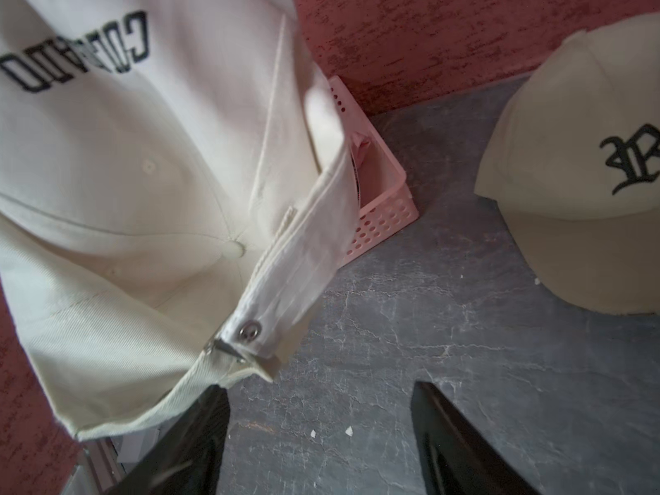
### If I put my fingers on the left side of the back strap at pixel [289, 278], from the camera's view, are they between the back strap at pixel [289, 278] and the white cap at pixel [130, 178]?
yes

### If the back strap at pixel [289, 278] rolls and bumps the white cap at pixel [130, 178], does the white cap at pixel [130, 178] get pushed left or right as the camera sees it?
left

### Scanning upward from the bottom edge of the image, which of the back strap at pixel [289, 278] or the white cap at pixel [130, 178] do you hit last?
the white cap

